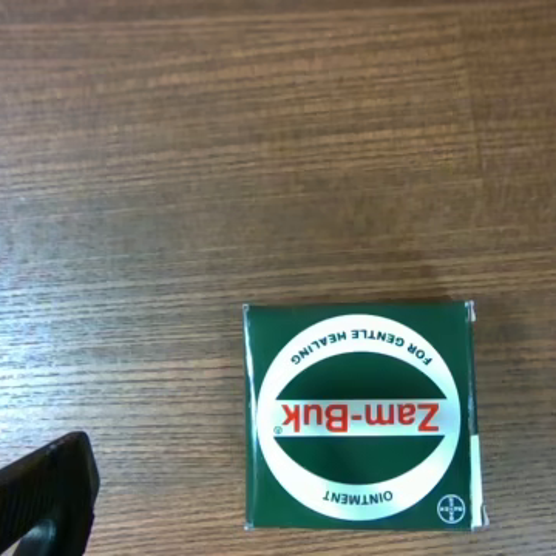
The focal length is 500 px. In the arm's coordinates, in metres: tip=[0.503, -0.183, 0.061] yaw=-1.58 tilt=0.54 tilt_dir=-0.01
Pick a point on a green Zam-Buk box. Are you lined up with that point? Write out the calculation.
Green Zam-Buk box: at (362, 417)
Going straight down, the gripper lands at: (348, 416)
Error right in the image ≈ 0.004 m
Error up in the image ≈ 0.000 m
Image right, in the arm's axes = (cos(yaw), sin(yaw)) = (cos(-1.58), sin(-1.58)) = (-0.009, -1.000)
Image up, in the arm's axes = (-sin(yaw), cos(yaw)) = (1.000, -0.009)
Move = error right × image right + error up × image up = 0.004 × (-0.009, -1.000) + 0.000 × (1.000, -0.009) = (0.000, -0.004) m
New position = tip + move = (0.503, -0.183) + (0.000, -0.004) = (0.503, -0.187) m
Distance to move = √(0.000² + (-0.004)²) = 0.004 m
Lined up (within 0.02 m)? 0.004 < 0.02, so yes
